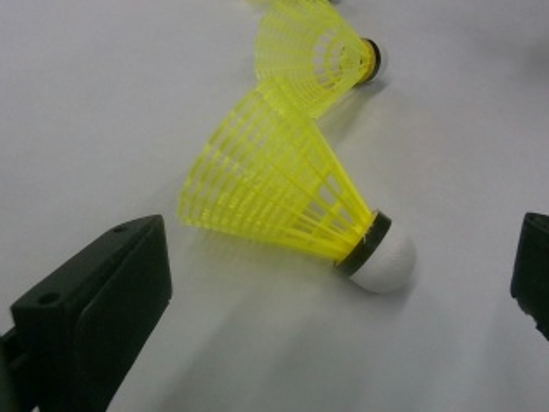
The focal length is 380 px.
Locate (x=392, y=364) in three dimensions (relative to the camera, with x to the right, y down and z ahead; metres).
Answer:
(0.040, 0.054, 0.125)

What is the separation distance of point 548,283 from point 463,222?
3.85 inches

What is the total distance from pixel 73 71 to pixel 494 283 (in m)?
0.249

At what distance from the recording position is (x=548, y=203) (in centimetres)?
18.0

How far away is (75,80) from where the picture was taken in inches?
8.83

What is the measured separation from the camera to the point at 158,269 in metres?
0.085

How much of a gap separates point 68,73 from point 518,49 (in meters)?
0.332

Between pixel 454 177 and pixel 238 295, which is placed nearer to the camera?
pixel 238 295

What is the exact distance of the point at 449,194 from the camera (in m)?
0.179

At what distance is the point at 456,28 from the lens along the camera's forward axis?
1.017 ft

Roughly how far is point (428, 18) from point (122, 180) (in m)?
0.295

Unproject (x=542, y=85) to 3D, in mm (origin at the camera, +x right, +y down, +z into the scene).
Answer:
(196, -88, 258)

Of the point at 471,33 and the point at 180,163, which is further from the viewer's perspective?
the point at 471,33

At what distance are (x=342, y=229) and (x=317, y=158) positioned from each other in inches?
1.02

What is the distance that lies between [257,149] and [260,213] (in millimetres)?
21

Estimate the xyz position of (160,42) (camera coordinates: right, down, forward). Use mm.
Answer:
(-77, -111, 260)

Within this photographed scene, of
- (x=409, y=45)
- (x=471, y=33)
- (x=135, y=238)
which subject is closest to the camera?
(x=135, y=238)

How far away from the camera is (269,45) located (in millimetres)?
209

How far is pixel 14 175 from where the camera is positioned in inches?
6.85

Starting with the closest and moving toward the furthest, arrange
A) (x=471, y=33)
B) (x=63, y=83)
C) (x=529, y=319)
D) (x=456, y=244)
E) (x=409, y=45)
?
1. (x=529, y=319)
2. (x=456, y=244)
3. (x=63, y=83)
4. (x=409, y=45)
5. (x=471, y=33)

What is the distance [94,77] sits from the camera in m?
0.227

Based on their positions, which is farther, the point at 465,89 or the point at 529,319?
the point at 465,89

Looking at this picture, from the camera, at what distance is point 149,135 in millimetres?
196
